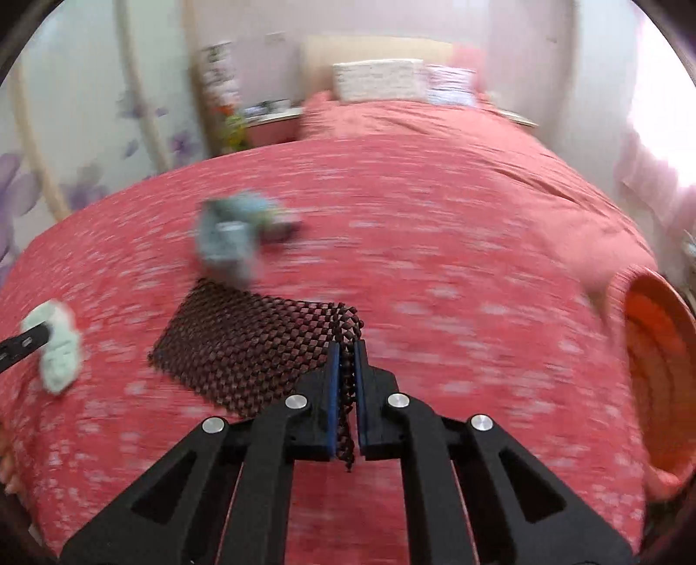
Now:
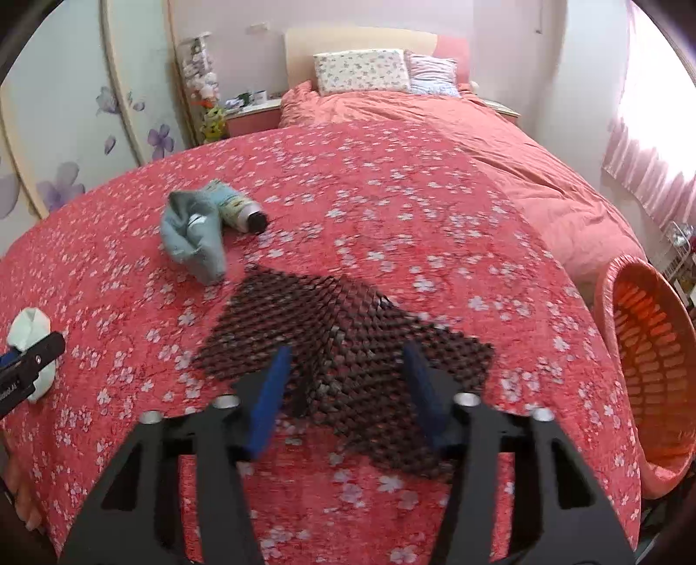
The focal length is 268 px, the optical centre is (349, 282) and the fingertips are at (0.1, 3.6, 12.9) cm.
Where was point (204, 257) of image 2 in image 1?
[241, 262]
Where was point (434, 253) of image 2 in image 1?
[454, 262]
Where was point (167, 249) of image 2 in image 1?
[203, 252]
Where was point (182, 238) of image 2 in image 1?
[221, 243]
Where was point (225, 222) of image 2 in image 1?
[260, 229]
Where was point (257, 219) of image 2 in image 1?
[290, 228]
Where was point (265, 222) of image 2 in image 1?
[300, 231]
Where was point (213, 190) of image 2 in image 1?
[249, 199]
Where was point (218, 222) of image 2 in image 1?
[253, 229]
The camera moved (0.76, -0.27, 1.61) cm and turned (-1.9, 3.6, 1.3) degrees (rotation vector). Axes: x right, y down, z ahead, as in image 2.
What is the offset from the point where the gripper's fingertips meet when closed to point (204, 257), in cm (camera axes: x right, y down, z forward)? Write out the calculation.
Same point in image 1: (241, 262)
Lens distortion: too large to triangulate
Estimated depth ≈ 13.8 cm
Right of the camera ≈ -8.3 cm
Down from the camera ≈ -1.5 cm
Offset = (right, down, depth) - fingertips = (-8.3, -1.5, 13.8) - (0.1, 3.6, 12.9) = (-8.4, -5.1, 0.9) cm
Between the fingers? no
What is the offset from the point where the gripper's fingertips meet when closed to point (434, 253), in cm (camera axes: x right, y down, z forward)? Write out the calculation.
Same point in image 1: (454, 262)
Lens distortion: small
Corrected for the turn = (454, 262) rotated by (1.9, -3.6, -1.3) degrees = (435, 251)
Parallax in y = 251 - 253 = -2 px, too small to triangulate
Estimated depth ≈ 17.0 cm
Right of the camera ≈ 5.6 cm
Down from the camera ≈ -2.0 cm
Offset = (right, down, depth) - fingertips = (5.6, -2.0, 17.0) - (0.1, 3.6, 12.9) = (5.5, -5.6, 4.1) cm
Between the fingers? no
